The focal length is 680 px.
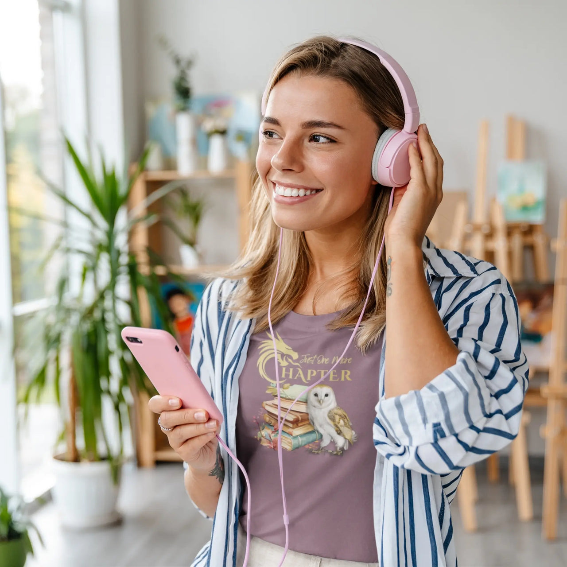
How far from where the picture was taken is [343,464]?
3.75ft

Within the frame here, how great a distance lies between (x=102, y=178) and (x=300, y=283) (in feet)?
7.92

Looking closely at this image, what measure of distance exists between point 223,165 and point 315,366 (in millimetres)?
3080

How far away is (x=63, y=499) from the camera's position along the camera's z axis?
10.8ft

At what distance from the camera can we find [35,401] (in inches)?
138

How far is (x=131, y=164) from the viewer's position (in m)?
4.22

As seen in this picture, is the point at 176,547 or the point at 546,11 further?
the point at 546,11

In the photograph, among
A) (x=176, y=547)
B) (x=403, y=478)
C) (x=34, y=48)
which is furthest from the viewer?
(x=34, y=48)

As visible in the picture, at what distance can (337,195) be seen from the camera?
1.13 metres

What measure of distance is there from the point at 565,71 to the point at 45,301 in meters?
3.31

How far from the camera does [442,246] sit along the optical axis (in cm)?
384

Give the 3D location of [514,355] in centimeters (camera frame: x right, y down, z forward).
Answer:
(35, 11, 102)

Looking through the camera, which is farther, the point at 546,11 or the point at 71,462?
the point at 546,11

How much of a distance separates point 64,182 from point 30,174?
0.51 m

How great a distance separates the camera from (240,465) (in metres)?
1.11

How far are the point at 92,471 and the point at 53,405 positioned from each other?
2.62 ft

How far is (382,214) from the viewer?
1243 mm

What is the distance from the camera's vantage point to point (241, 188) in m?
3.99

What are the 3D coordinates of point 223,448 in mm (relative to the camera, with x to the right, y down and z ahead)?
(-110, 301, 1240)

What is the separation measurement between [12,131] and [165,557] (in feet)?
7.22

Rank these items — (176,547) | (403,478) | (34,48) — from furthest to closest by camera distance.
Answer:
(34,48), (176,547), (403,478)

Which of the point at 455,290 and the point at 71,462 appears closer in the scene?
the point at 455,290

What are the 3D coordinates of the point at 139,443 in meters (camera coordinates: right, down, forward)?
(-0.89, 0.98, 4.18)
